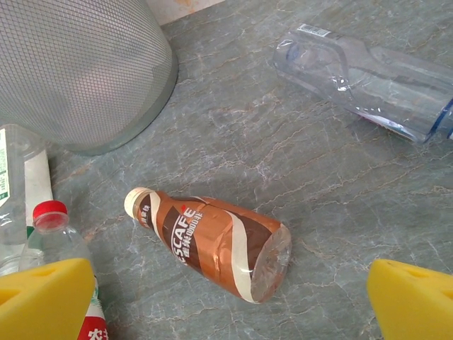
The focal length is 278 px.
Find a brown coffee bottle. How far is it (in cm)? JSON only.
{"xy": [212, 241], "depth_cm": 18.9}
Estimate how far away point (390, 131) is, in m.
0.241
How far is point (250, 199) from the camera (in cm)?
26.0
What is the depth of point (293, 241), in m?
0.229
